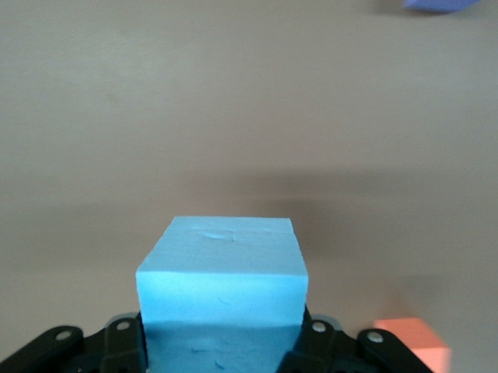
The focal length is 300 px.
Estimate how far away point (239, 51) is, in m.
0.33
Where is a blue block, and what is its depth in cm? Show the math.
Position in the image: (222, 281)
Endpoints: (138, 294), (306, 294)
Size in pixels = 306 - 138 = 168 px
True size ≈ 5.9 cm
Depth = focal length × true size / size in pixels = 300 × 5.9 / 168 = 10.5 cm
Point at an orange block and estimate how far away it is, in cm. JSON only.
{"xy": [414, 332], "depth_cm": 39.7}
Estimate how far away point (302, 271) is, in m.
0.10
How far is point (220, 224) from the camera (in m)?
0.15
